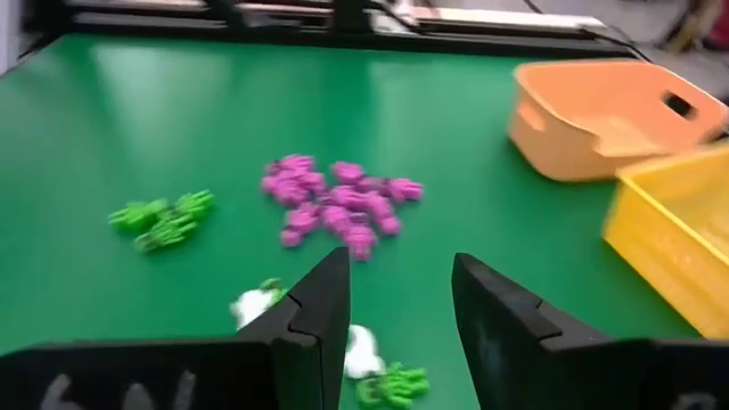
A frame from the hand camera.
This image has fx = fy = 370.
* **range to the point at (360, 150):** 33.0 cm
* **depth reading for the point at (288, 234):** 24.6 cm
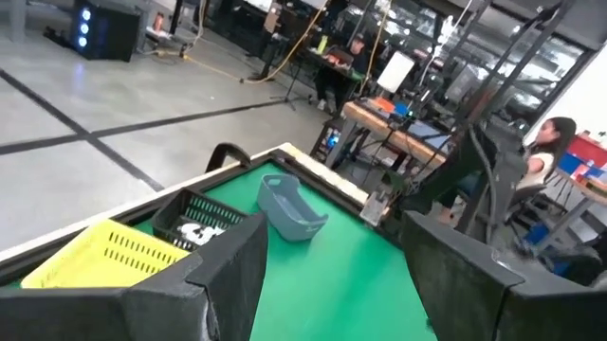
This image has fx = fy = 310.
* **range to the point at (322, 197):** 81.1 cm
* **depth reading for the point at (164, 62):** 364.2 cm
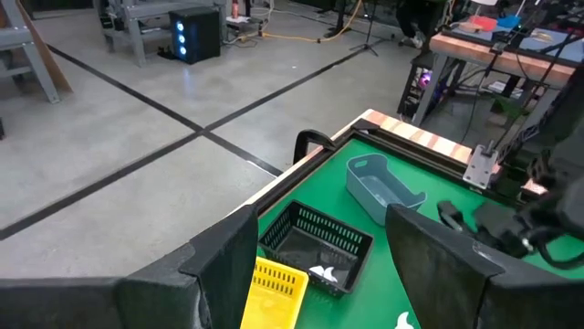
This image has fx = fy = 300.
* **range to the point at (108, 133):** 203.2 cm
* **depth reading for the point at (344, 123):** 251.1 cm
